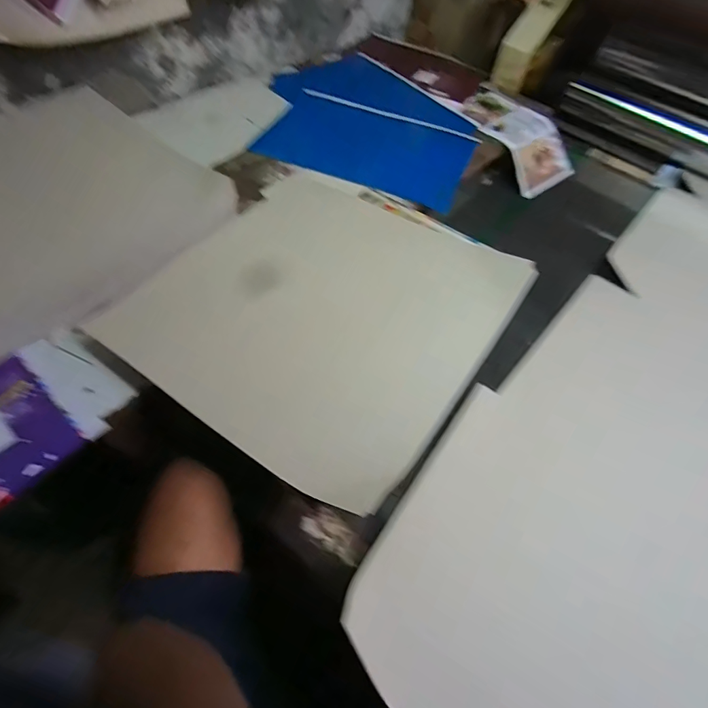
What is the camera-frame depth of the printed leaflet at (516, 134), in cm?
107.1
